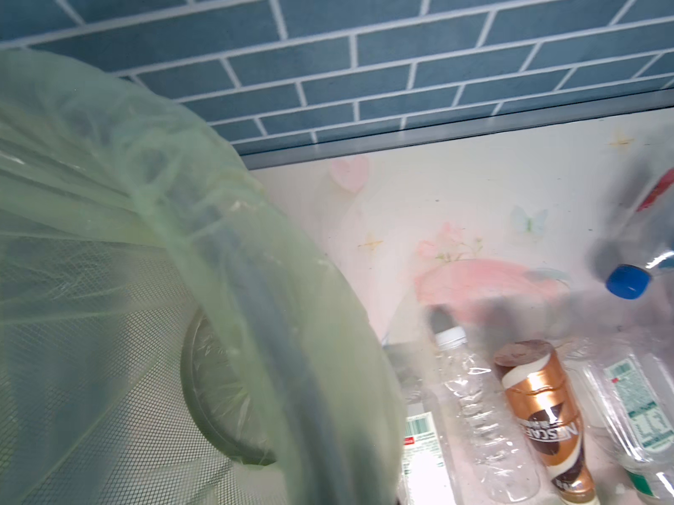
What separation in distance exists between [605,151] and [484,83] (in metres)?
0.175

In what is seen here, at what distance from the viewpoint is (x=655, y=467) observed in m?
0.245

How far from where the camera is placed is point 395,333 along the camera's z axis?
339mm

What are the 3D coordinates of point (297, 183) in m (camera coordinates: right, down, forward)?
(-0.054, -0.086, 0.397)

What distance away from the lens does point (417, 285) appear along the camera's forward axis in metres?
0.349

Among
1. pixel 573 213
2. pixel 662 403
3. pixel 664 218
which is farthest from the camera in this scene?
pixel 573 213

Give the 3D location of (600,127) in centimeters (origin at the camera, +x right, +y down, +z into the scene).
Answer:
(33.5, -14.7, 36.4)

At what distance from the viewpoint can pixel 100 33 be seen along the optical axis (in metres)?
0.259

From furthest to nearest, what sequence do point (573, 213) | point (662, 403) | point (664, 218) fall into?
point (573, 213) > point (664, 218) > point (662, 403)

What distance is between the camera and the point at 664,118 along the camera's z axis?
1.171 ft

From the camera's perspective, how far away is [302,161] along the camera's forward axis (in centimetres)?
40.8

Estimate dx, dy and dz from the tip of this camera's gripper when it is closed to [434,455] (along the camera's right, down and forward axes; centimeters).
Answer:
(9.2, 12.4, 16.5)

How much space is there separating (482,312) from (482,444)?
0.456ft

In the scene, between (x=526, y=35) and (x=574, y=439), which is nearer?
(x=574, y=439)

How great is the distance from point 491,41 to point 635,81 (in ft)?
0.761

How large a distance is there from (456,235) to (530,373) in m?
0.164

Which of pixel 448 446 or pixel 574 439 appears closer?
pixel 574 439

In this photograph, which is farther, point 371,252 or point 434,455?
point 371,252

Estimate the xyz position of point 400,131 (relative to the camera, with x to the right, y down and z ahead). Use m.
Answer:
(0.090, -0.157, 0.413)

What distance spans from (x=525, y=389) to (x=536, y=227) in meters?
0.187

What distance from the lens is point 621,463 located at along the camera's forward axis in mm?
253

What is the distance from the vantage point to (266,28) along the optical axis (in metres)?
0.266

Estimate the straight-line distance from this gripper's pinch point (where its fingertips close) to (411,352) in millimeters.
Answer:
264

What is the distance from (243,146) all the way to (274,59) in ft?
0.496

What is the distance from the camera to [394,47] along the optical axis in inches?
11.57

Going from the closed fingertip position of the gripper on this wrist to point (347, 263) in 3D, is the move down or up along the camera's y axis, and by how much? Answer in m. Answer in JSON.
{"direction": "up", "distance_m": 0.043}

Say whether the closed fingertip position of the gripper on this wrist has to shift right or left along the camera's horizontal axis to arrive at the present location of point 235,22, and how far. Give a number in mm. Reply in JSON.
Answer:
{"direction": "left", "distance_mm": 88}
